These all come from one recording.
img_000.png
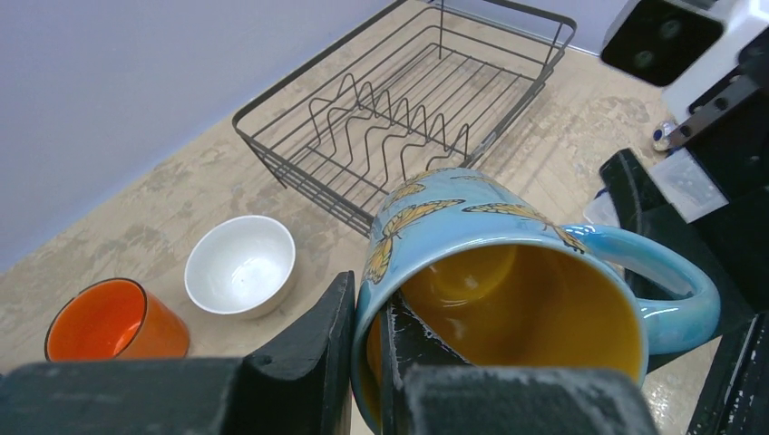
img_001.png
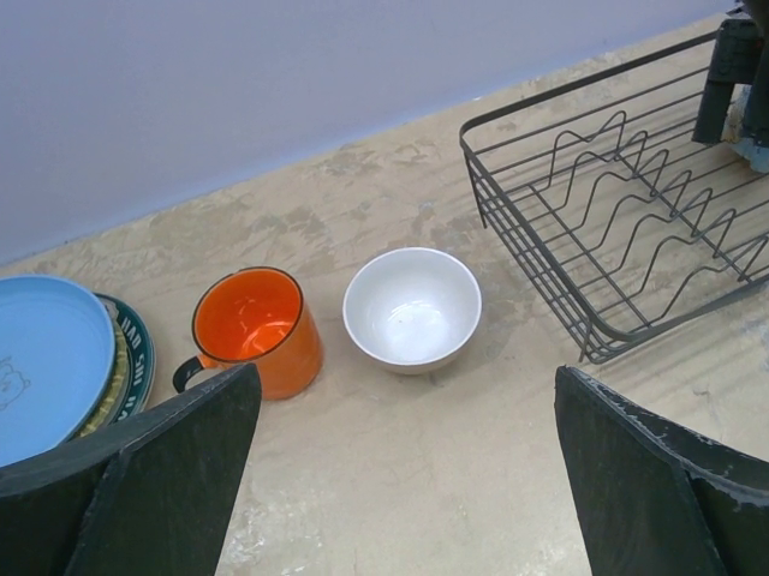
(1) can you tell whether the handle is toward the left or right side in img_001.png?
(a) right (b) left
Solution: b
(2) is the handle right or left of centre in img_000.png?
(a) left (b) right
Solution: b
